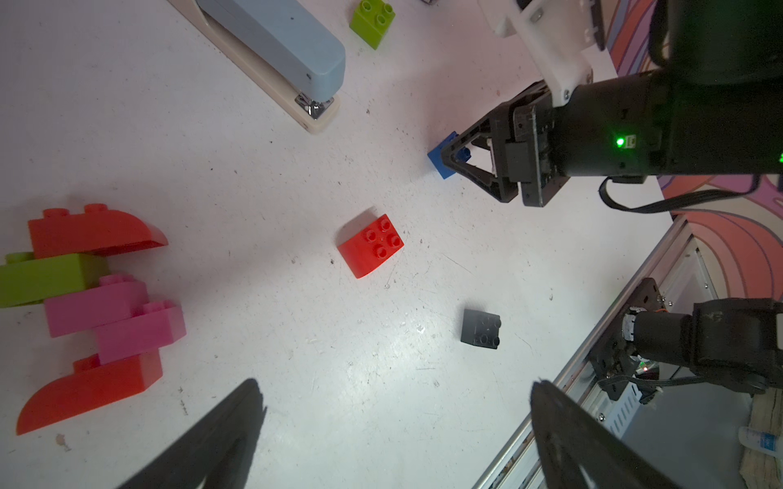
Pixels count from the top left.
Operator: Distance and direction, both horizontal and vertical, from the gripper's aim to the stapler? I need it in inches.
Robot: 3.1 left; 4.7 up
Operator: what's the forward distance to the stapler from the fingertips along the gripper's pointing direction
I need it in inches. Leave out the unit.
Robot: 5.9
